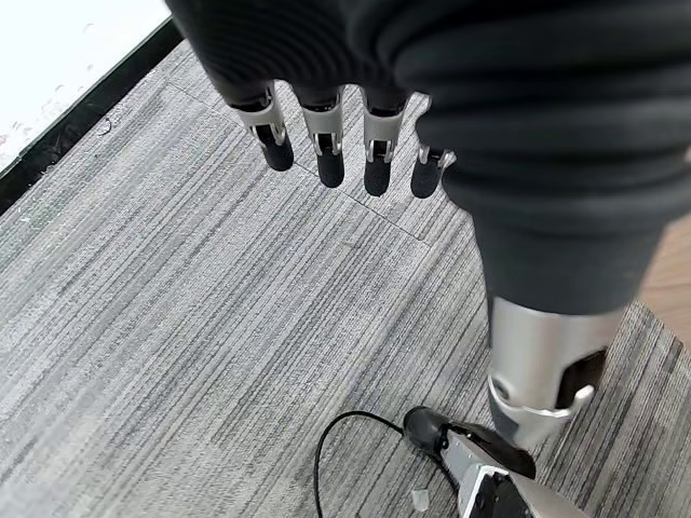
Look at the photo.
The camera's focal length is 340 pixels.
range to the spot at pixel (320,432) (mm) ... 507
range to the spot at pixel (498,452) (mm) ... 473
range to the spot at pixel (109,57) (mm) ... 641
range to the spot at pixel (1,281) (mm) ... 572
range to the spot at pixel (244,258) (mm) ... 579
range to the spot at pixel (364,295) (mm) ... 559
